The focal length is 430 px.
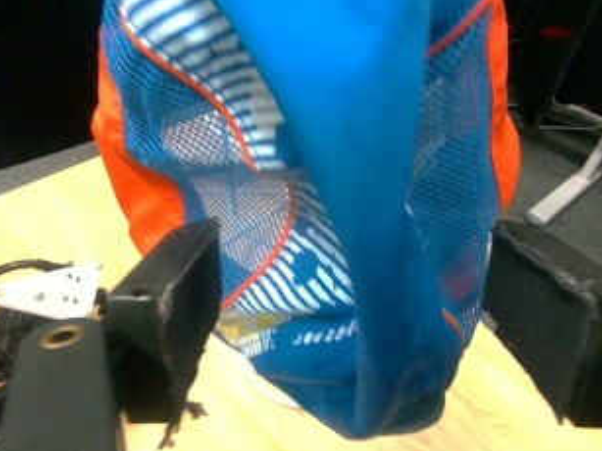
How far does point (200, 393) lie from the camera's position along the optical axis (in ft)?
1.296

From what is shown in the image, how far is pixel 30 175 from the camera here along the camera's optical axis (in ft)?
4.947

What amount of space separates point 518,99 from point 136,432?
80.22 inches

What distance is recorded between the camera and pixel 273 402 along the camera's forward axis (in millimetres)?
390

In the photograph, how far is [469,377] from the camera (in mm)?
409

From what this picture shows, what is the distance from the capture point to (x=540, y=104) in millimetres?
1751

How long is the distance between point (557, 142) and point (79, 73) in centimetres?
187.7

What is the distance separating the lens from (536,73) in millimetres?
1761

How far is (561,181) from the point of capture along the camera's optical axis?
5.274 feet

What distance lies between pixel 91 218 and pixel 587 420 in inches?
22.86

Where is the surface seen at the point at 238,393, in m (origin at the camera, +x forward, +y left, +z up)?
(0.396, 0.058, -0.156)

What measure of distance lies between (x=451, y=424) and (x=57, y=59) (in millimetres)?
1525

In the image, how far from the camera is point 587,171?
154.0 centimetres

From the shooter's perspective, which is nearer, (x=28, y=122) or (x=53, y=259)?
(x=53, y=259)

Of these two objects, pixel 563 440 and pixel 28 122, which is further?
pixel 28 122

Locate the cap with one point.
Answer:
(328, 191)

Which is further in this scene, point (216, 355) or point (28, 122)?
point (28, 122)

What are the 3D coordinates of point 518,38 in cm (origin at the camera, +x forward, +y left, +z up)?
(179.0, -92.8, 79.9)
